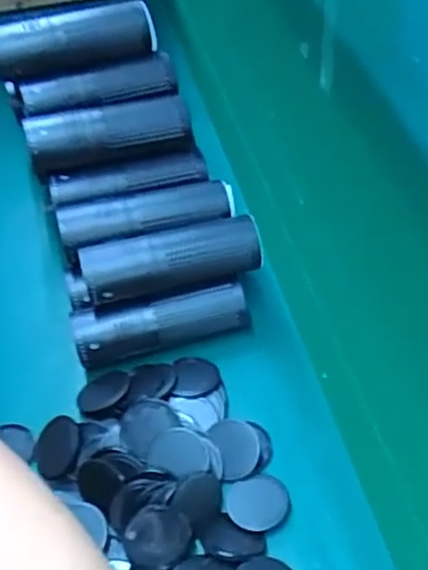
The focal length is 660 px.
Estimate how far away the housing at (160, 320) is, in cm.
62.5
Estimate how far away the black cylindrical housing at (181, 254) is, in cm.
60.7
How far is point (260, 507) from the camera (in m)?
0.533
